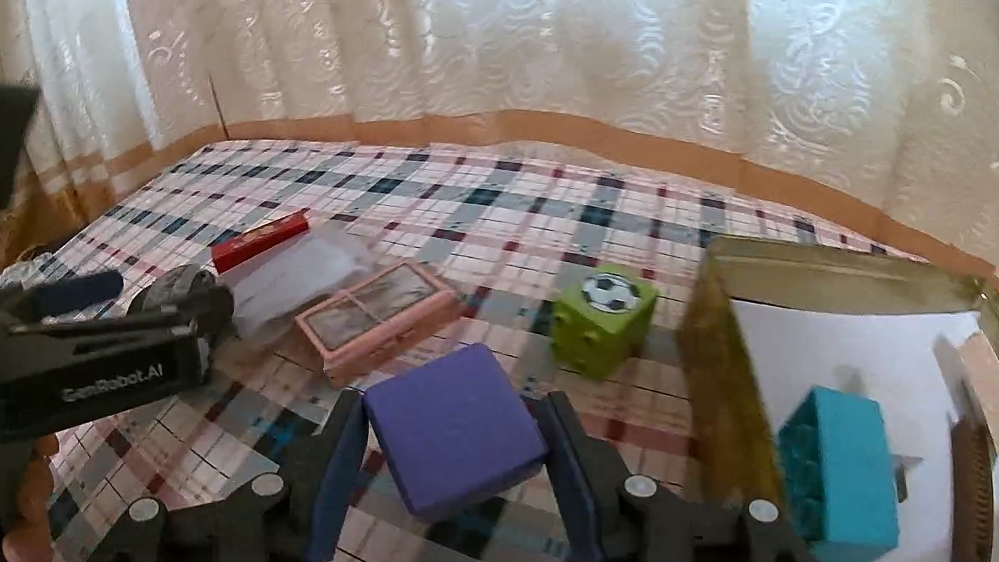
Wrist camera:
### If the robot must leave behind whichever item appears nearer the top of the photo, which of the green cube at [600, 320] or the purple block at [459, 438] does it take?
The purple block

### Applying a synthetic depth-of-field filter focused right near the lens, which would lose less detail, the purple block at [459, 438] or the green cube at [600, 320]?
The purple block

